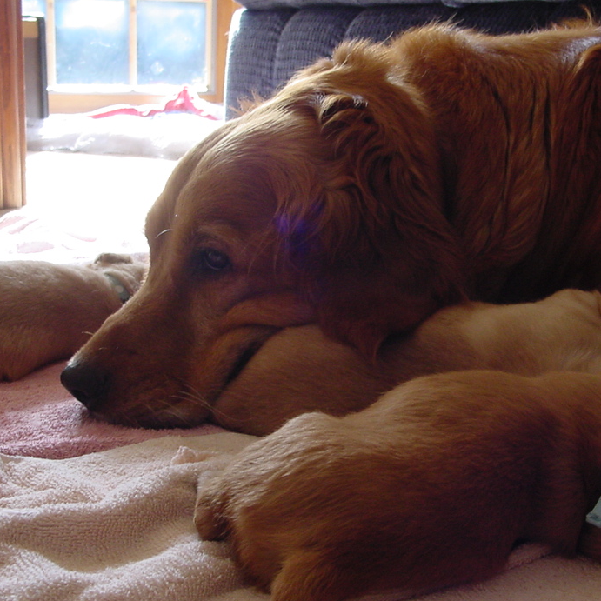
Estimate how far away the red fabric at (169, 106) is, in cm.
282.5
